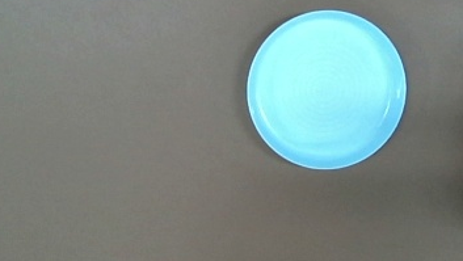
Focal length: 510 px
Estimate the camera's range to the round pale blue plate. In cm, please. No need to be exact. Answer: The depth is 60 cm.
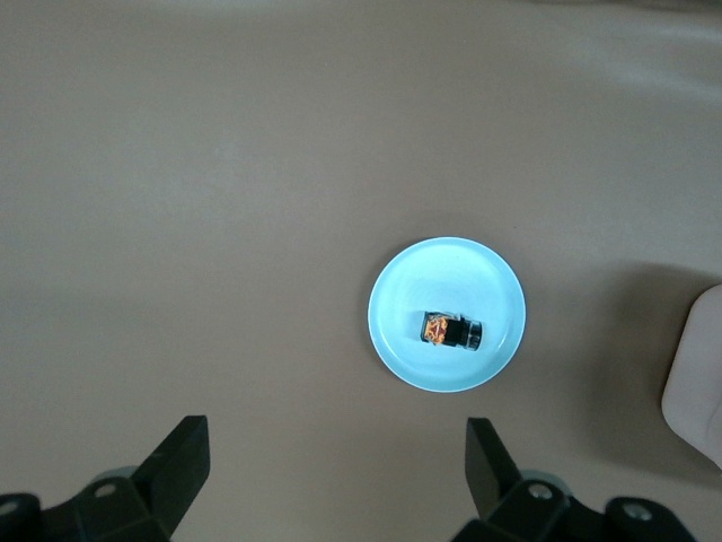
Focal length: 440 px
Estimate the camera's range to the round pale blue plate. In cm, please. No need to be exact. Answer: The depth is 53 cm.
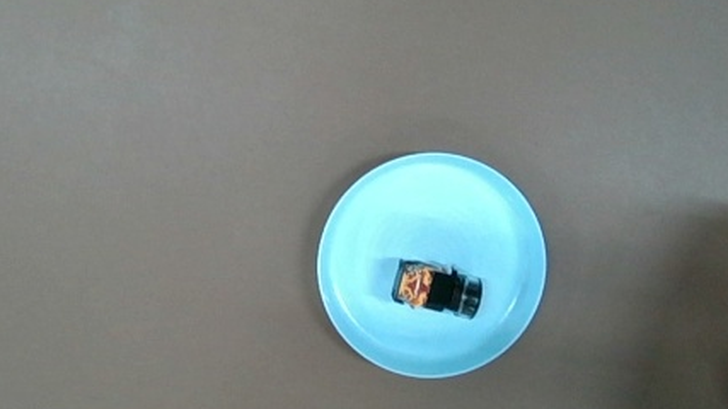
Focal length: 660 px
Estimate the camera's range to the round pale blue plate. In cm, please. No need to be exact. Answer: The depth is 55 cm.
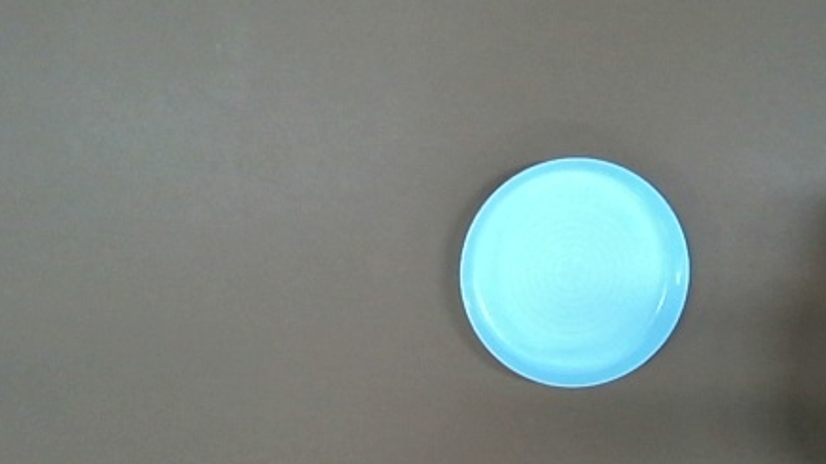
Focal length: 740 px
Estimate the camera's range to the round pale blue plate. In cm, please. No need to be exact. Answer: The depth is 61 cm.
